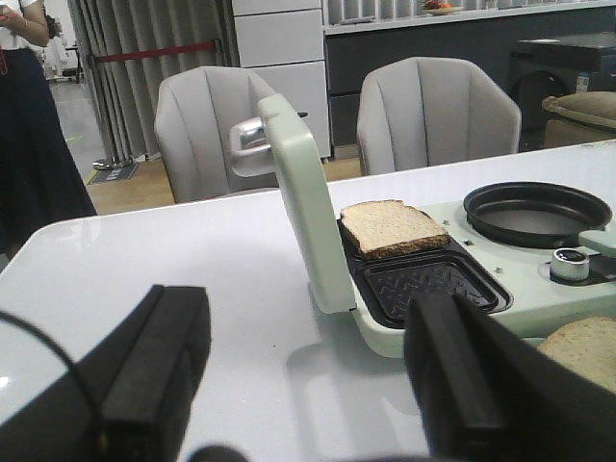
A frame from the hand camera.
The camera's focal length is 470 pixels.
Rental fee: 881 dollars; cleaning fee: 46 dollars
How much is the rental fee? 881 dollars
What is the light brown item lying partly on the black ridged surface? A slice of bread
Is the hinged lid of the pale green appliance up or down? Up
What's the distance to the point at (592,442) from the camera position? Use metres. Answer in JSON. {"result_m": 0.065}
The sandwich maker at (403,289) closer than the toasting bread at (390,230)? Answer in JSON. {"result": true}
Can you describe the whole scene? A pale green cooking appliance with a black grill surface and a round black pan sits on a white table, with one slice of bread on the grill and another near the lower right. Two light padded chairs stand behind the table, and part of a person in dark clothing is visible at the left. The dark, blurry gripper fingers show in the foreground.
